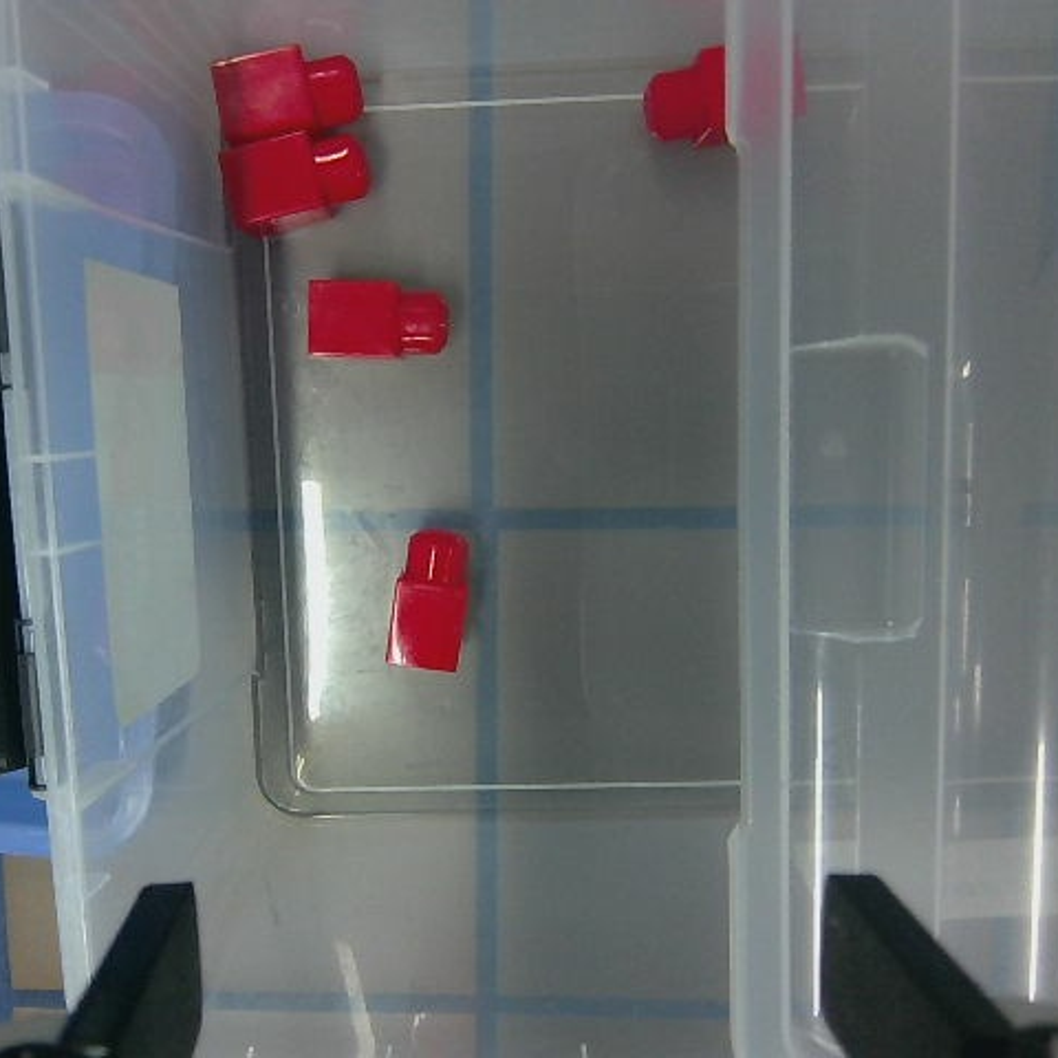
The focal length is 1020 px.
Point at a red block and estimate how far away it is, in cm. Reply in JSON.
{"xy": [358, 318], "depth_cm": 41.2}
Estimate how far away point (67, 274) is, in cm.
30.4
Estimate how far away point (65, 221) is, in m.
0.30
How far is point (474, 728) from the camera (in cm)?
46.8
